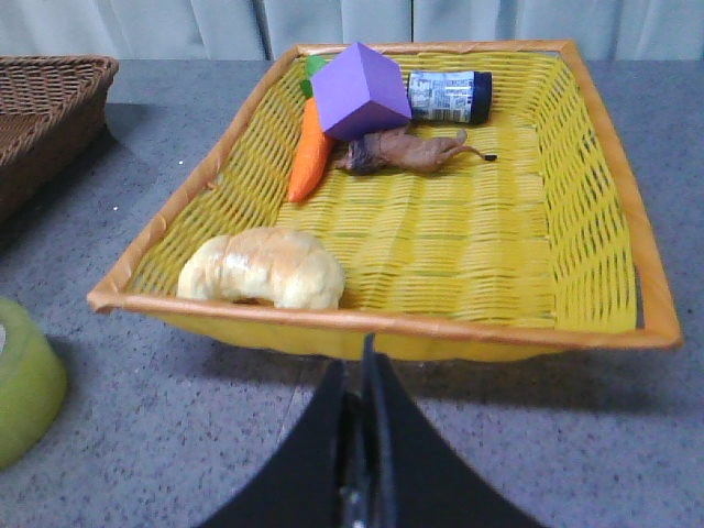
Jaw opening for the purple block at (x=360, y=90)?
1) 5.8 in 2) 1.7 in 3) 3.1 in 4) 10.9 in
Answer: 3) 3.1 in
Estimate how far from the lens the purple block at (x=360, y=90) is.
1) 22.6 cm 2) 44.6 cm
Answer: 2) 44.6 cm
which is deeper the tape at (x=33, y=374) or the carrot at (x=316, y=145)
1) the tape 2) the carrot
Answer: 2) the carrot
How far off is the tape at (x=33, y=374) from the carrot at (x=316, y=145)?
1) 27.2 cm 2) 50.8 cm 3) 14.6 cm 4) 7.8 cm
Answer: 1) 27.2 cm
